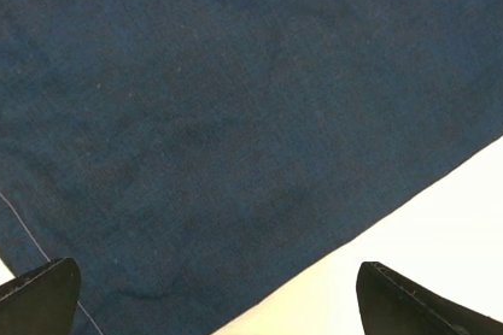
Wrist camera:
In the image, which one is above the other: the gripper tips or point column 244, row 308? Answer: the gripper tips
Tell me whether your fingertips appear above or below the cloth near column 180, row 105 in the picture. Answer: below
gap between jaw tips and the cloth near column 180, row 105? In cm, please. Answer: 15.0
